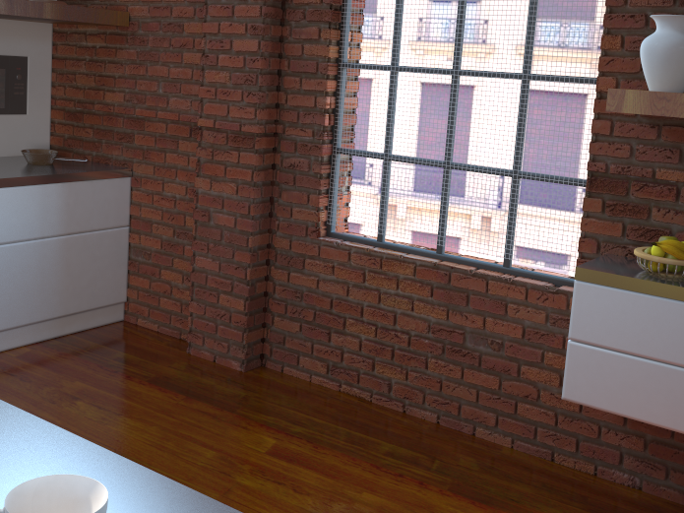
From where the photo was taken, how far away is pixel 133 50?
15.0 ft

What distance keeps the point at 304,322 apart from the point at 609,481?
1518 millimetres

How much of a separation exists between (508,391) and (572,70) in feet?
12.8

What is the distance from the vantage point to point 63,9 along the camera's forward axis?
13.8 ft

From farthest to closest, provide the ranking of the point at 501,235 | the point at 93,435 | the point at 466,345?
the point at 501,235
the point at 466,345
the point at 93,435

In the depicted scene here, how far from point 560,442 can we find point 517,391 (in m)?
0.25

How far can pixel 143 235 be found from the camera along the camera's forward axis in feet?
15.5

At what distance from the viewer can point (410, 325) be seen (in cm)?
382

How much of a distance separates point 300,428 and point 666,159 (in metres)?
1.78

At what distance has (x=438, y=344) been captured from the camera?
3.76 meters

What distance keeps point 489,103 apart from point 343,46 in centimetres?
340

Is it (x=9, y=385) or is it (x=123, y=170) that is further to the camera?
(x=123, y=170)

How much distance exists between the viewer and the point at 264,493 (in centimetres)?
310

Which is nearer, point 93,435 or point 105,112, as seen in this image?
point 93,435

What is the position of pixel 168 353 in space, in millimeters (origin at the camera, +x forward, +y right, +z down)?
(4410, -878, 491)

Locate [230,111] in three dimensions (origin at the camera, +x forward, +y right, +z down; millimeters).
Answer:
(4060, -529, -687)

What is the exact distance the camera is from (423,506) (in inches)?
122

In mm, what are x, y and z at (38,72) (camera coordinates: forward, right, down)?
(4905, -1761, -1067)

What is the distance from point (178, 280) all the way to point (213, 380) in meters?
0.73

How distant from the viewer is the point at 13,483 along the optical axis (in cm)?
119

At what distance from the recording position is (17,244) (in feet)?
13.7

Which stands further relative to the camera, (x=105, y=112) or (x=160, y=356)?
(x=105, y=112)

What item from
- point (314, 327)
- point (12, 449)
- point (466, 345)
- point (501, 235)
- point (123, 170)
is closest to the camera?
point (12, 449)
